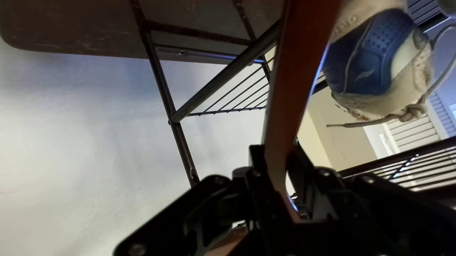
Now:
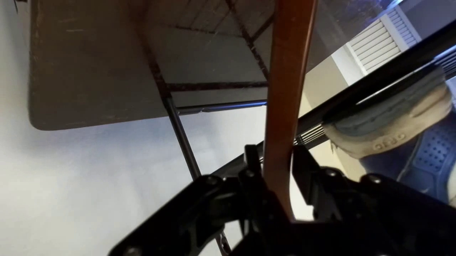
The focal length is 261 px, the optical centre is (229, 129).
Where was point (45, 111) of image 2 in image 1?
[15, 21]
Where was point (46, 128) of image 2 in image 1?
[17, 44]
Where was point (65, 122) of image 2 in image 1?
[38, 42]
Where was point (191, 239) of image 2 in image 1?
on the gripper
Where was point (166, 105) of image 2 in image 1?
[144, 40]
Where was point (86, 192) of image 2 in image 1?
[62, 136]
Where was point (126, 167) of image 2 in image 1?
[106, 118]
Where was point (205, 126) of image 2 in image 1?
[189, 90]
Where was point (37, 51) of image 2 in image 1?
out of view
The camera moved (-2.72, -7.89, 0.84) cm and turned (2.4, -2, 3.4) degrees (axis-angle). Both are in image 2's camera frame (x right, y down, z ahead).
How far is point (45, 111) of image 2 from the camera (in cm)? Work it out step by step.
In image 1: (15, 21)
Lens distortion: small
With the camera's turn undone = (15, 21) rotated by (-2.4, 2, -3.4) degrees = (27, 48)
Disparity in y = 48 - 111 = -63 px
Pixels from centre = 48 - 129 = -81 px
Depth = (focal length * move down - pixels from centre * move ahead) / disparity = (261 * (-7.89) - (-81) * 0.84) / (-63) = (-2059.29 - (-68.04)) / (-63) = -1991.25 / (-63) = 31.6 cm
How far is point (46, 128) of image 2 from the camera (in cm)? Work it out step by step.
In image 1: (17, 44)
Lens distortion: small
With the camera's turn undone = (17, 44) rotated by (-2.4, 2, -3.4) degrees = (30, 70)
Disparity in y = 70 - 128 = -58 px
Pixels from centre = 70 - 129 = -59 px
Depth = (focal length * move down - pixels from centre * move ahead) / disparity = (261 * (-7.89) - (-59) * 0.84) / (-58) = (-2059.29 - (-49.56)) / (-58) = -2009.73 / (-58) = 34.7 cm
